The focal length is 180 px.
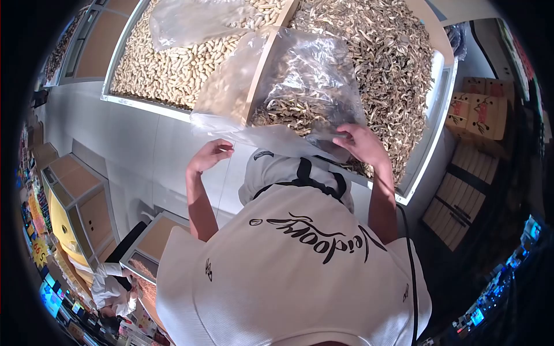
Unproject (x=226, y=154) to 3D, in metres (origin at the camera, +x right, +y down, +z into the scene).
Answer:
(-0.169, -0.084, 0.466)

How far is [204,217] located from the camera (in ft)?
1.35

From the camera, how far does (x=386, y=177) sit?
13.55 inches

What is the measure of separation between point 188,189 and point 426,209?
262.6cm

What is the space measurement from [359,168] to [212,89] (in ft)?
1.97

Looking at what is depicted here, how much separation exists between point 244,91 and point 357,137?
0.37m

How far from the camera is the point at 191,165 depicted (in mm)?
395

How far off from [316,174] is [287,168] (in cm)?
7.6

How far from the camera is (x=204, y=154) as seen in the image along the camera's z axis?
407 mm

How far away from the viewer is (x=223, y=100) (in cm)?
51.0

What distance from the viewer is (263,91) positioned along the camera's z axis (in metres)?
0.46

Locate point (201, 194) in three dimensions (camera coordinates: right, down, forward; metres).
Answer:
(-0.222, 0.025, 0.418)

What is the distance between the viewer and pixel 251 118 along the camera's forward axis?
0.48 metres

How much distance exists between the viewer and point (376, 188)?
0.38 metres

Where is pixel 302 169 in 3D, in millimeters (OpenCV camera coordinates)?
(36, -36, 424)

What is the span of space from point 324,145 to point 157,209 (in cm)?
216.0

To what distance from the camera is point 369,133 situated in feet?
1.16
